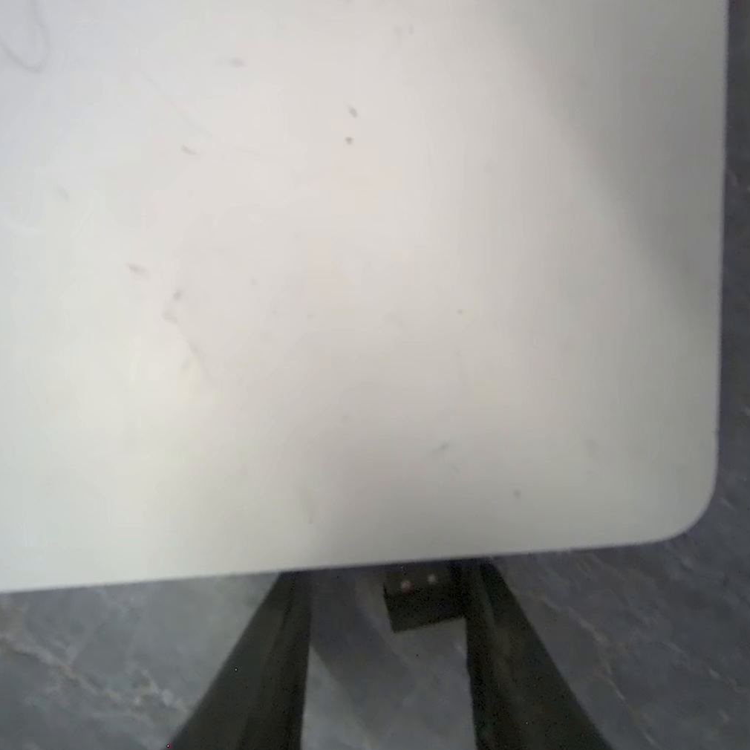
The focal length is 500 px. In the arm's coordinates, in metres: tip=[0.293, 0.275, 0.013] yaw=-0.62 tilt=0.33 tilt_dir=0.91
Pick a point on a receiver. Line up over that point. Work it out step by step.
Receiver: pixel (418, 602)
Spot straight below the gripper: (385, 599)
Gap right in the picture ≈ 0.005 m
Gap up in the picture ≈ 0.002 m
Picture right, in the arm's axes = (cos(yaw), sin(yaw)) = (cos(-0.62), sin(-0.62)) = (0.814, -0.581)
Picture up, in the arm's axes = (-sin(yaw), cos(yaw)) = (0.581, 0.814)
Move = gap right × picture right + gap up × picture up = 0.005 × (0.814, -0.581) + 0.002 × (0.581, 0.814) = (0.005, -0.001) m
Goal = tip + move = (0.293, 0.275) + (0.005, -0.001) = (0.298, 0.274) m
Length of the move = √(0.005² + (-0.001)²) = 0.005 m
Lined up before the move (within 0.02 m)? 0.005 < 0.02, so yes
